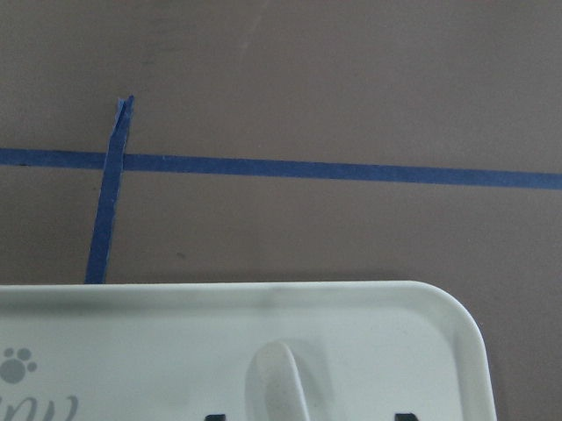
Estimate the distance from the camera to the spot at [238, 131]. Roughly is fine. Don't use digits.
nine inches
Say which is nearer to the lens: the spot at [9, 278] or the spot at [303, 71].
the spot at [9, 278]
Find the depth of the spot at [544, 210]. Roughly is fine. Don't use digits.
nine inches
